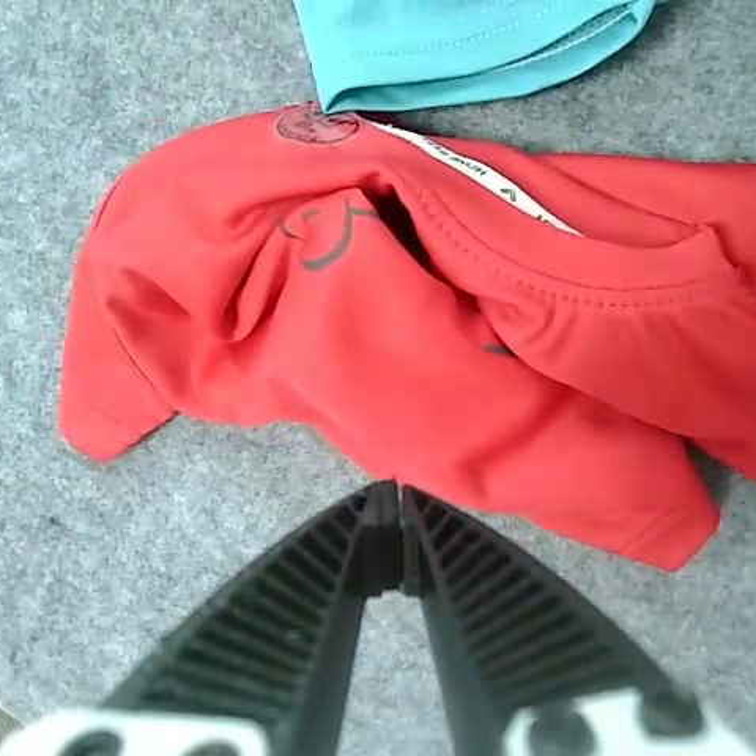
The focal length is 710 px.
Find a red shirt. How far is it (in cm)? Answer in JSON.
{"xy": [537, 363], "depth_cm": 19.2}
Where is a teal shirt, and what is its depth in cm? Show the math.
Pixel: (457, 40)
Endpoints: (309, 56), (608, 56)
Size in the image = 608 − 309 = 299 px
Physical size ≈ 8.9 cm
Distance = focal length × physical size / size in the image = 710 × 8.9 / 299 = 21.1 cm
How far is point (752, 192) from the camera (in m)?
0.200
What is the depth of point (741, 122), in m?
0.216
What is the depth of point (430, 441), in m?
0.201
